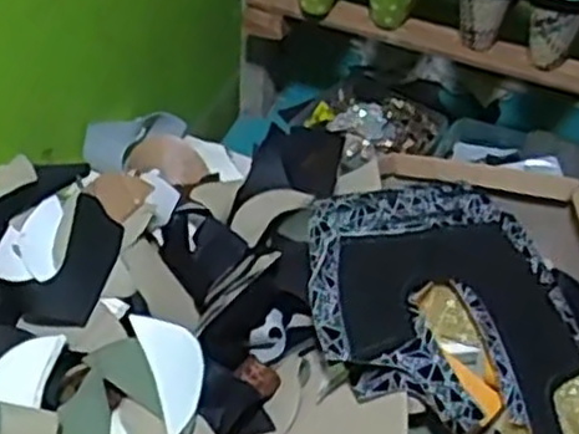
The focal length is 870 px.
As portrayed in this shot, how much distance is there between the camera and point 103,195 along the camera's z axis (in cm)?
75.2

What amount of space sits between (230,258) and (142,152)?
197mm

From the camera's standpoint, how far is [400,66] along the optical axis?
134.2cm

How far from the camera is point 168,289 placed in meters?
0.76

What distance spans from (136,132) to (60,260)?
233mm

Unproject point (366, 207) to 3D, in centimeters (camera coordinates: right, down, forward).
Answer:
(6.3, -0.9, 74.2)

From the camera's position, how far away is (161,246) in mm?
765

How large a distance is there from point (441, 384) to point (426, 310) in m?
0.09

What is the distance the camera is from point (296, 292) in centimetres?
73.8

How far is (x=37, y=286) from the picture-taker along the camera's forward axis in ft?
2.39

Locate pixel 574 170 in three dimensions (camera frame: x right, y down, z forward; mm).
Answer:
(358, -61, 1142)

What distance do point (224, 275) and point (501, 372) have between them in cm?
23.8

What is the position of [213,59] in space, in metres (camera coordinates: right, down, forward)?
(-0.110, -0.227, 1.235)

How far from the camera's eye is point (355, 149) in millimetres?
1110

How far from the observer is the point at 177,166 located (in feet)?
2.99

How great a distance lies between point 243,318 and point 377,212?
0.15 m

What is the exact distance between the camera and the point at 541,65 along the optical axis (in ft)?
3.14

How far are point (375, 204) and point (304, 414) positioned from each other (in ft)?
0.60
